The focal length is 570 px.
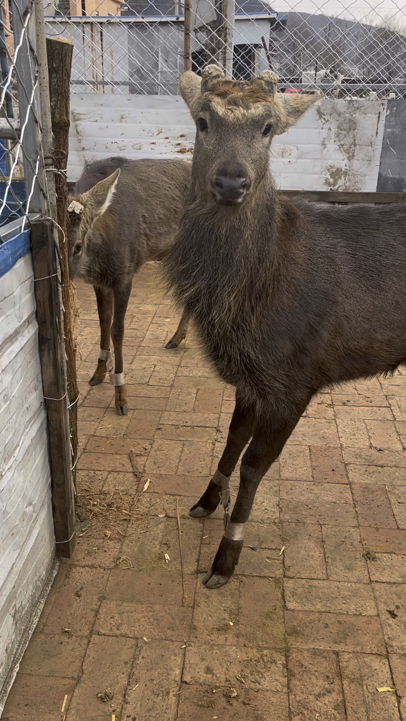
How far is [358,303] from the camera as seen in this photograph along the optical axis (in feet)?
9.73

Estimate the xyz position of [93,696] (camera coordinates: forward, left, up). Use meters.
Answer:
(2.35, 0.45, -1.39)

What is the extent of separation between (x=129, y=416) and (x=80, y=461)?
0.72 m

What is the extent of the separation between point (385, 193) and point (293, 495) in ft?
16.7

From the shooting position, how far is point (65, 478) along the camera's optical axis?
2.89 metres

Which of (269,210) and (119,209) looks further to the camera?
(119,209)

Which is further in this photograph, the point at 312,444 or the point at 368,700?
the point at 312,444

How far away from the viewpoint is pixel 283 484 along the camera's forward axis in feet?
12.3

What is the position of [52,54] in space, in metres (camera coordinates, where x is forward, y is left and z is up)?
(2.63, 0.70, 1.42)

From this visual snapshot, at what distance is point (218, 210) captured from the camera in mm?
2721

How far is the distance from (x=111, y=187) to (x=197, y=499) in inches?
99.2

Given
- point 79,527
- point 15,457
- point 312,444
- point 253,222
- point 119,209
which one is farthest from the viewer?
point 119,209

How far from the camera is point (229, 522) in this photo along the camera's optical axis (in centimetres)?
305

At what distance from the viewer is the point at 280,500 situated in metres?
3.60

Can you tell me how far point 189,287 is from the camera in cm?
289

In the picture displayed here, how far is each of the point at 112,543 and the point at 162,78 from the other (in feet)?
19.8

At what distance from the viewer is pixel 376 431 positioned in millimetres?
4344

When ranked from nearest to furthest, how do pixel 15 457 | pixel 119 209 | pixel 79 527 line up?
pixel 15 457 < pixel 79 527 < pixel 119 209

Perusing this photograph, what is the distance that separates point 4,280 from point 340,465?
270 centimetres

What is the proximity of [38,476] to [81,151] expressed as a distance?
19.6 ft

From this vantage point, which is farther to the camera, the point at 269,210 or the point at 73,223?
the point at 73,223

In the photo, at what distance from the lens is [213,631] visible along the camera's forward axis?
2.67 metres

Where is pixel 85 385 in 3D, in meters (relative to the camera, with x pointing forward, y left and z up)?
(5.05, 1.05, -0.23)
